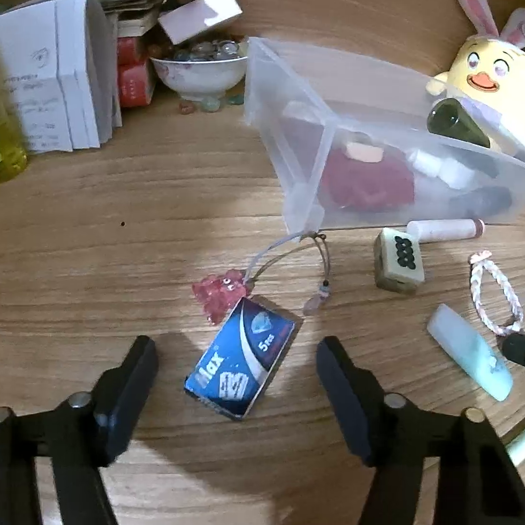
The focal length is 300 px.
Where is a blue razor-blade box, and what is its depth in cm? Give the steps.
Location: (242, 364)
Edge pixels: (215, 337), (273, 377)
Size in pixels = √((273 - 215)² + (377 - 337)²) = 70 px
Physical size ≈ 2.9 cm
Depth = focal length · physical size / size in pixels = 300 · 2.9 / 70 = 12.4 cm
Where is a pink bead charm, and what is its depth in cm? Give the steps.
Location: (216, 295)
Edge pixels: (202, 305), (247, 284)
Size in pixels = √((247 - 202)² + (305 - 284)²) = 50 px
Physical size ≈ 2.4 cm
Depth = focal length · physical size / size in pixels = 300 · 2.4 / 50 = 14.4 cm
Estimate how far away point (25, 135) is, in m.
0.192
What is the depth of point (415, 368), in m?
0.124
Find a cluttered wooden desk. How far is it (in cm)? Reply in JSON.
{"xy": [45, 268], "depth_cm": 14.5}
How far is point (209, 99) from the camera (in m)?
0.248
